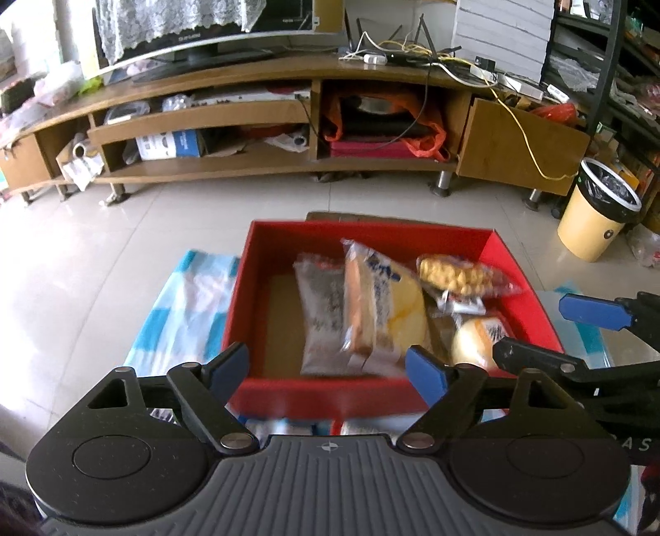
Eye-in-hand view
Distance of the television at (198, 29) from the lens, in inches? approximately 25.0in
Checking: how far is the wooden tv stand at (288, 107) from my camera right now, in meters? approximately 0.647m
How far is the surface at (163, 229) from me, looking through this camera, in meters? approximately 0.807m
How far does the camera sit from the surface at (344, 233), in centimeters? approximately 32.8cm
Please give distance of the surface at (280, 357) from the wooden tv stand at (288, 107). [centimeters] approximately 60.5cm
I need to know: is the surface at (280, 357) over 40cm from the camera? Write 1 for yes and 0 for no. 0
